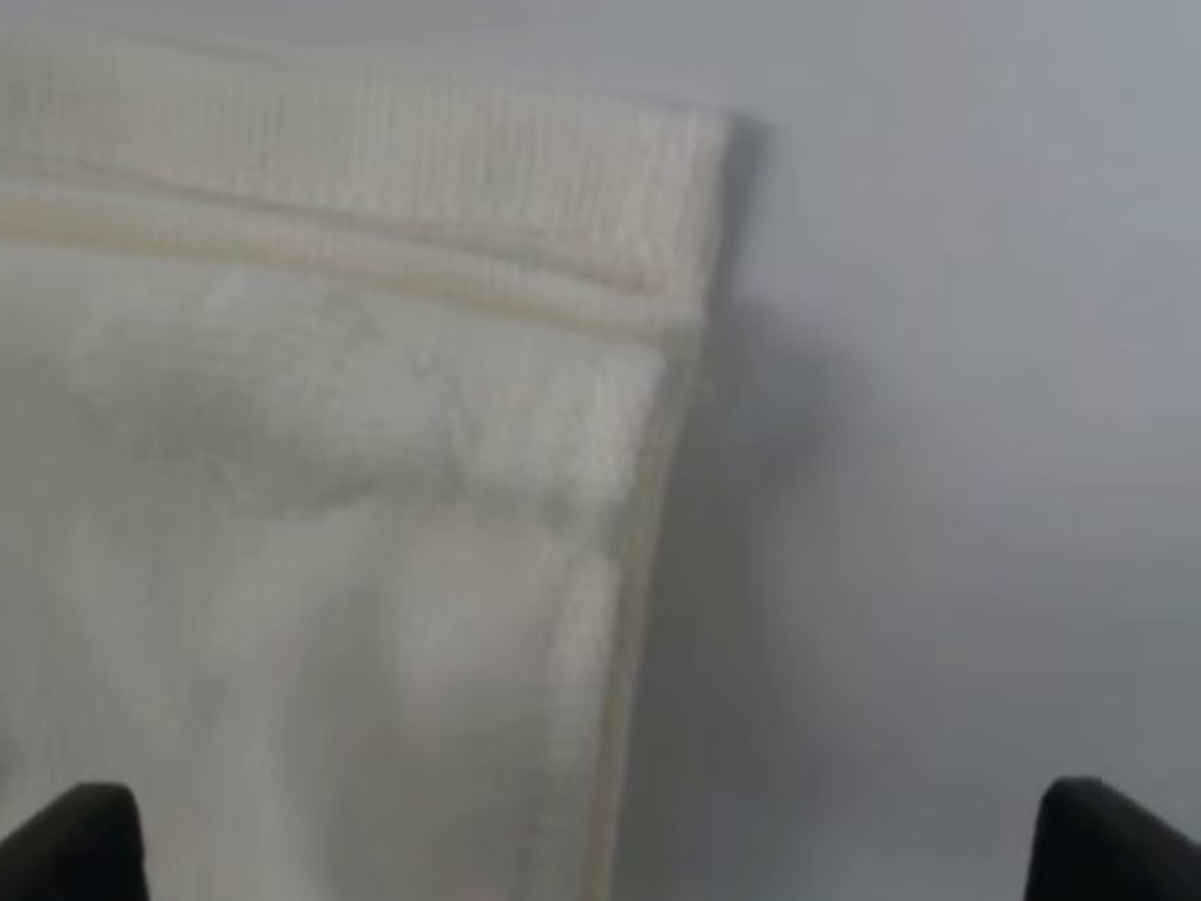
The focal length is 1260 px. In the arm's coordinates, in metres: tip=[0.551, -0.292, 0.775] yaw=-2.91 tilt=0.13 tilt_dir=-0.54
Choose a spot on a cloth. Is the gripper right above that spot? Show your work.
Cloth: pixel (334, 632)
Spot straight below the gripper: (579, 684)
Gap right in the image ≈ -0.030 m
Gap up in the image ≈ 0.004 m
Image right, in the arm's axes = (cos(yaw), sin(yaw)) = (cos(-2.91), sin(-2.91)) = (-0.973, -0.230)
Image up, in the arm's axes = (-sin(yaw), cos(yaw)) = (0.230, -0.973)
Move = gap right × image right + gap up × image up = -0.030 × (-0.973, -0.230) + 0.004 × (0.230, -0.973) = (0.030, 0.003) m
Goal = tip + move = (0.551, -0.292) + (0.030, 0.003) = (0.581, -0.289) m
Distance to move = √(0.030² + 0.003²) = 0.030 m
Lined up (within 0.02 m)? 0.030 ≥ 0.02, so no
